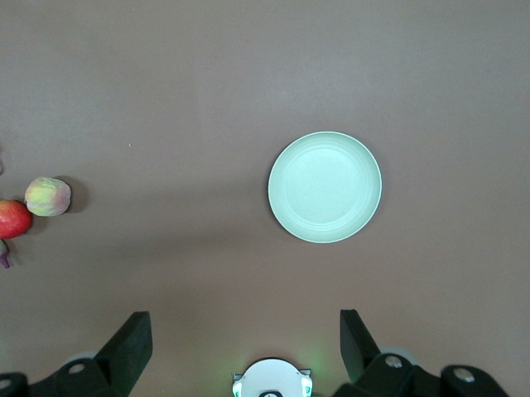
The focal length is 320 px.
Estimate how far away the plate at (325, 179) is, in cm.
63.4
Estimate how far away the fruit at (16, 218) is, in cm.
64.0
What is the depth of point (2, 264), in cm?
68.6
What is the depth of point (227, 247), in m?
0.68
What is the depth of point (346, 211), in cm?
65.9
